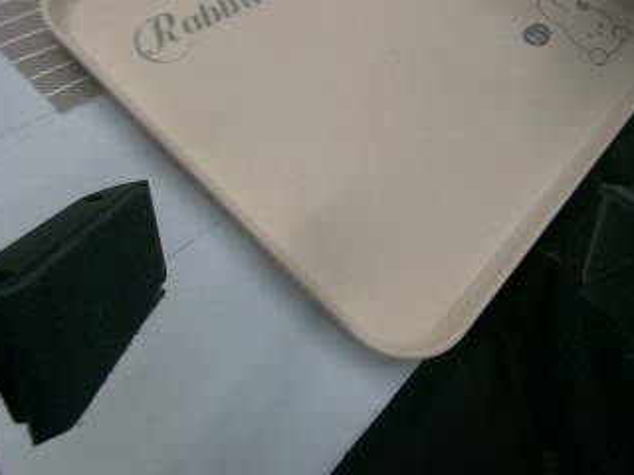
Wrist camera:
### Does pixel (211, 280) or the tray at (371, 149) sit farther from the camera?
The tray at (371, 149).

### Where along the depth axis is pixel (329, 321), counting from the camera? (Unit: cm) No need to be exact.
19cm.

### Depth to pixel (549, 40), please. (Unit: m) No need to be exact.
0.30m.

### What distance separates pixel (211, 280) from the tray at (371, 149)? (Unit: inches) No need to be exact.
4in.

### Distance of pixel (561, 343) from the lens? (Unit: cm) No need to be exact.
24cm.

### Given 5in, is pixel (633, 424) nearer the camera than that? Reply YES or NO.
NO.

